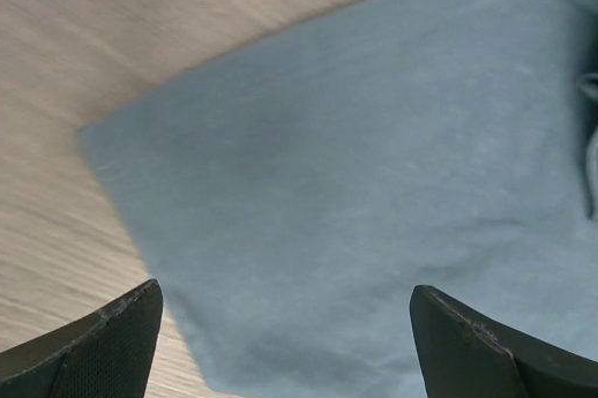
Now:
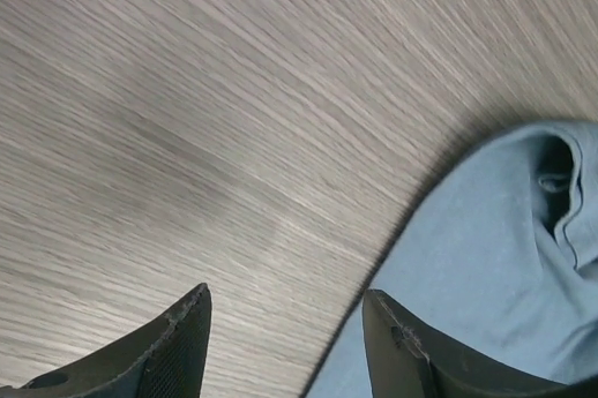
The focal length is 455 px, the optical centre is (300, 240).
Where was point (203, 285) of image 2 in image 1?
moved
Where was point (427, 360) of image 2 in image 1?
on the gripper
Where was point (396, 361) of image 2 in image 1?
on the gripper
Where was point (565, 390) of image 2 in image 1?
on the gripper
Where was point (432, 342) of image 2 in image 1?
on the gripper
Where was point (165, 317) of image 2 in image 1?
on the gripper
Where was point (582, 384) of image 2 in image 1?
on the gripper
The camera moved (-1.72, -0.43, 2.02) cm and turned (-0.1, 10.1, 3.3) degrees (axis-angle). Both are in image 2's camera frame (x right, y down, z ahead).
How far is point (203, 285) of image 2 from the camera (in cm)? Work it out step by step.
In image 1: it moved, so can't triangulate
Depth ~ 15.6 cm
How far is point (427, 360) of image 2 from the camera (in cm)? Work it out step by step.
In image 1: it moves with the camera, so can't triangulate
Depth ~ 8.4 cm
